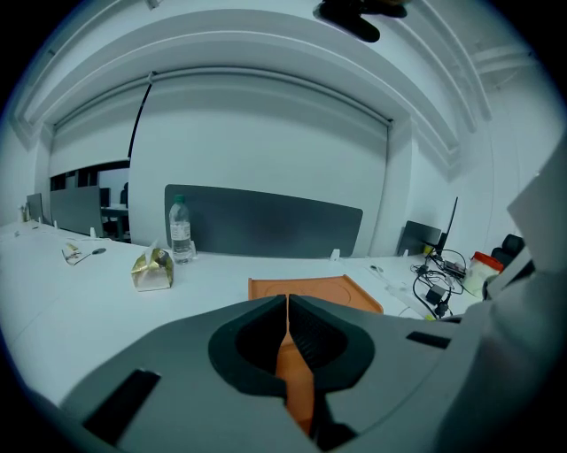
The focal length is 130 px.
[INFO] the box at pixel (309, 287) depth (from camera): 282 mm
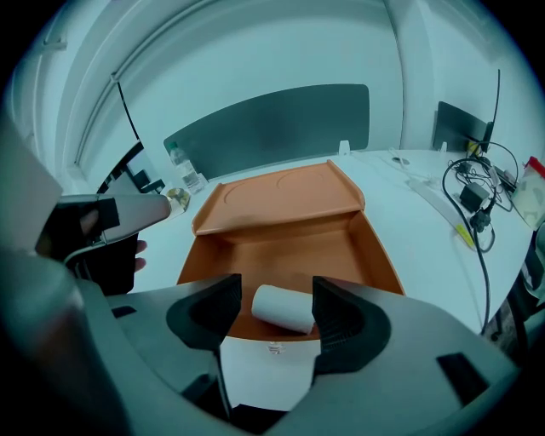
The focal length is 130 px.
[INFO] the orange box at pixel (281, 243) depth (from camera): 208 mm
